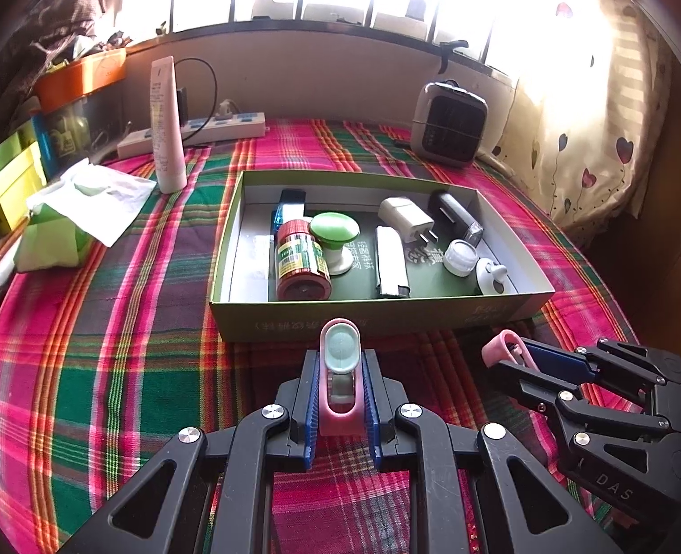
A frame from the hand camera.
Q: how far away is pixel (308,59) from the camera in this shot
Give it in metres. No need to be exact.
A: Somewhere near 0.43 m.
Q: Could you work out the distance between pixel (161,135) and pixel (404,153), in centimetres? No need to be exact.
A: Looks like 36 cm.
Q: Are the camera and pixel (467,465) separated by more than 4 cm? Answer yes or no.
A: yes
